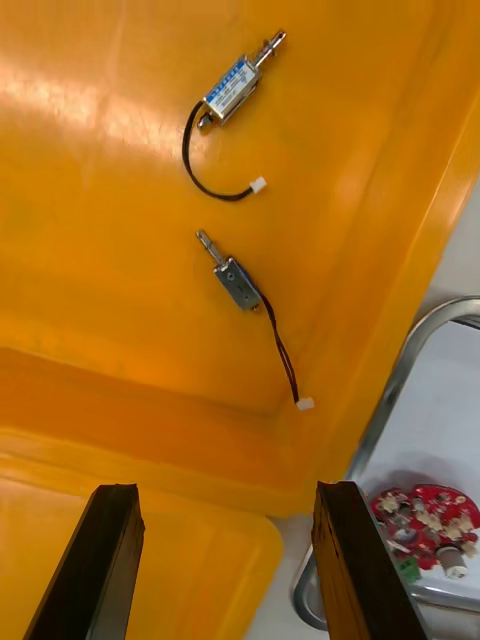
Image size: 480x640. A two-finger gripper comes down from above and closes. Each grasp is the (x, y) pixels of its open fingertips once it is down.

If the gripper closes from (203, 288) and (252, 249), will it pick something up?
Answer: Yes

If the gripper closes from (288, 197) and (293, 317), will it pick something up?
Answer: No

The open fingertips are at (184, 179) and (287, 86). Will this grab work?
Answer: No

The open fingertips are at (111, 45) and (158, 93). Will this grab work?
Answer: No

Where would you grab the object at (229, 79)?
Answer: [[205, 67], [256, 120]]

